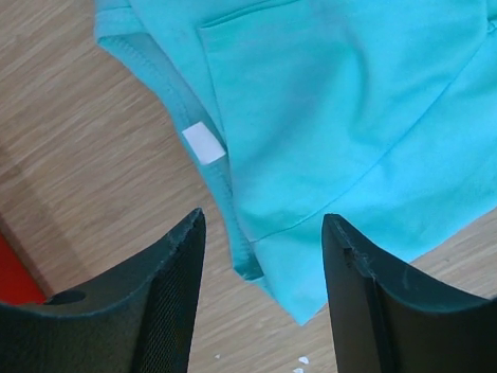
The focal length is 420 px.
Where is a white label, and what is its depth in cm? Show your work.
Pixel: (205, 145)
Edges: (193, 125), (215, 161)
Span in the image = √((215 - 193)² + (161 - 125)²) = 42 px
True span ≈ 2.5 cm
Distance = focal length × true span / span in the image = 420 × 2.5 / 42 = 25.0 cm
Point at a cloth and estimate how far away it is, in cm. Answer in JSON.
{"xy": [388, 71], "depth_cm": 22.6}
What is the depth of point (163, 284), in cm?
8.9
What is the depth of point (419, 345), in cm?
5.7
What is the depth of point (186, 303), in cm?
11.4
